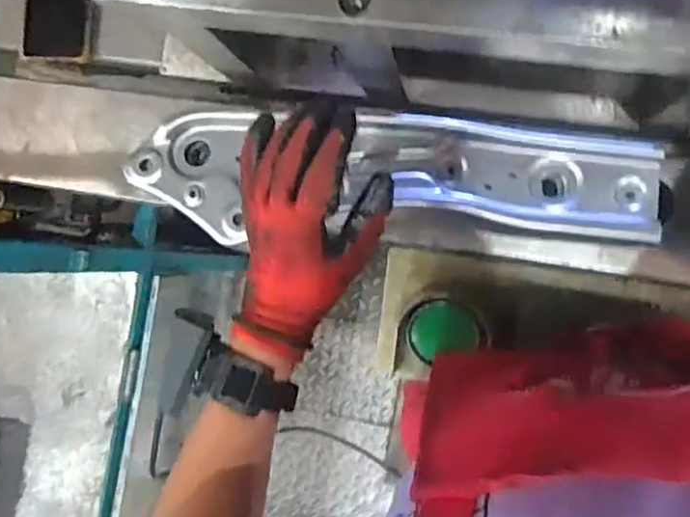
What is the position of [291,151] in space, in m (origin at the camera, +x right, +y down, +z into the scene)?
(-0.036, -0.072, 0.427)

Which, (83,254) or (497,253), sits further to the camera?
(83,254)

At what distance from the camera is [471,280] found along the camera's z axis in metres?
0.59

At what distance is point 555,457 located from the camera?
257 millimetres

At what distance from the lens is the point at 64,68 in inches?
27.50

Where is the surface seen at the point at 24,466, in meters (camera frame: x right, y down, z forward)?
(-0.523, 0.339, 1.051)

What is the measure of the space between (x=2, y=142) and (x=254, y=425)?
0.45m

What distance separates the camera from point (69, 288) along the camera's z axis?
42.50 inches

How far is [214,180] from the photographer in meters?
0.54

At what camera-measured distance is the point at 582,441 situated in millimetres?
259

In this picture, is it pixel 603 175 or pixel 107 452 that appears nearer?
pixel 603 175

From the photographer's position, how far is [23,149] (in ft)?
2.20

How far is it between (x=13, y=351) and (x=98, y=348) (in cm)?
13.9

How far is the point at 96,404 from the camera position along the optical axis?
40.68 inches

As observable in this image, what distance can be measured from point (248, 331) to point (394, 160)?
190 mm

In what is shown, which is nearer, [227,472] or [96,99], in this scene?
[227,472]

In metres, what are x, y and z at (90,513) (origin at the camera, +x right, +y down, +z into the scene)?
(-0.399, 0.400, 1.009)

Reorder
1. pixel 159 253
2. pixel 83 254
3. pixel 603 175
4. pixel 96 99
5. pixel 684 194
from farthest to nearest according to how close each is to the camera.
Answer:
pixel 159 253 > pixel 83 254 > pixel 96 99 > pixel 684 194 > pixel 603 175

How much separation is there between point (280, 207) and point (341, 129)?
2.62 inches

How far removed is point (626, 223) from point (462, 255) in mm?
163

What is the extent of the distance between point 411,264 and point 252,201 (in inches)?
9.66

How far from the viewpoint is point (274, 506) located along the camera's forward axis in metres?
1.41

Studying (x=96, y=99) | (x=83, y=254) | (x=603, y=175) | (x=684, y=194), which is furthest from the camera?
(x=83, y=254)
